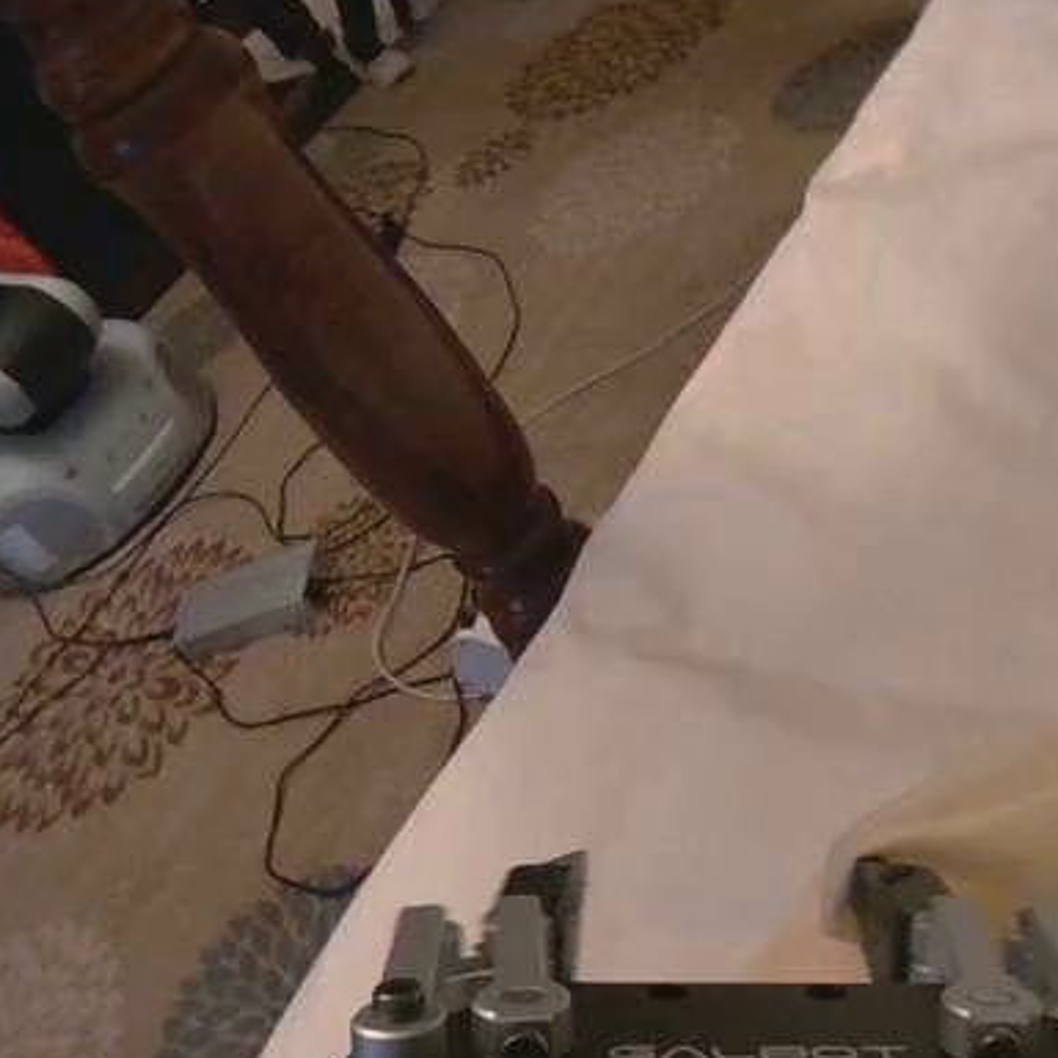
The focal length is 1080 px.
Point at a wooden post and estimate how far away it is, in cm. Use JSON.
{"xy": [163, 103], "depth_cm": 46.5}
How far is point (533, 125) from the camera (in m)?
2.472
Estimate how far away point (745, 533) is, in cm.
46.1
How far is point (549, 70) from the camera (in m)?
2.633
